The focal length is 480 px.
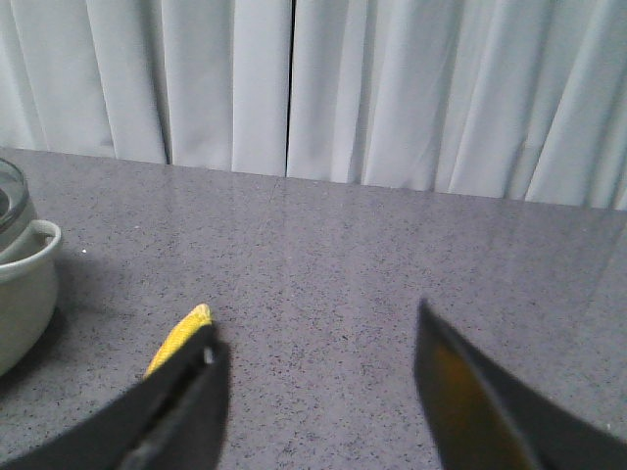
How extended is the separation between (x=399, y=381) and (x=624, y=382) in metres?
0.22

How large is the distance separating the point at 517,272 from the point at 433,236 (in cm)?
11.7

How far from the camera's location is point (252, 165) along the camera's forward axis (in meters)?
0.80

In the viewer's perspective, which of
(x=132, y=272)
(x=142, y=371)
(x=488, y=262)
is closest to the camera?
(x=142, y=371)

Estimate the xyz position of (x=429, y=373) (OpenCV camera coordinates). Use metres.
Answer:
(0.025, 0.032, 0.103)

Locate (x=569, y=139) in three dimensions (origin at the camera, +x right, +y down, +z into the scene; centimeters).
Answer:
(38.4, -12.5, 72.3)

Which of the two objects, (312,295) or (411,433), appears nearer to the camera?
(411,433)

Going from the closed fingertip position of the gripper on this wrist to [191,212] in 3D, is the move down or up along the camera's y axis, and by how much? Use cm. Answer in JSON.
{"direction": "up", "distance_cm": 4.7}

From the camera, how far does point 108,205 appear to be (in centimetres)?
68.1

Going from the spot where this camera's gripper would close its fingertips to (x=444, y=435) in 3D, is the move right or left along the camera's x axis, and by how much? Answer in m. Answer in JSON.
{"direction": "right", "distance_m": 0.023}

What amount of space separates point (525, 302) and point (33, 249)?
503 mm

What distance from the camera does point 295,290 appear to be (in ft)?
1.79

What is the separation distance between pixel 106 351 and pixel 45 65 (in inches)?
20.00

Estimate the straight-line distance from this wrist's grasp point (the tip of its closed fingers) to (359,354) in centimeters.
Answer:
36.5

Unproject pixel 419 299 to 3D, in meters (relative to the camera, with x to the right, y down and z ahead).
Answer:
(0.124, 0.085, 0.548)

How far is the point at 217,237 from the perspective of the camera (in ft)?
2.06

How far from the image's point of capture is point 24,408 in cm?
39.1

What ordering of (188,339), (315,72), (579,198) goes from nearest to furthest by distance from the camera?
(188,339)
(315,72)
(579,198)

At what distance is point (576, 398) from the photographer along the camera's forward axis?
440 mm

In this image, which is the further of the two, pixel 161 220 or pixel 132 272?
pixel 161 220

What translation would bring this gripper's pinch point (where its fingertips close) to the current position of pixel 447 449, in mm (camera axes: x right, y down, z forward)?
(24, 12, -22)

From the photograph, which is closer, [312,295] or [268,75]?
[312,295]

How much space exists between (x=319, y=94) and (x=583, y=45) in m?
0.36

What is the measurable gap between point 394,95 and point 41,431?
588 millimetres

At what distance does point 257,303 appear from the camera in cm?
52.3

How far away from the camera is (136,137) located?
2.596 feet

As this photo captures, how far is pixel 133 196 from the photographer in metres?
0.71
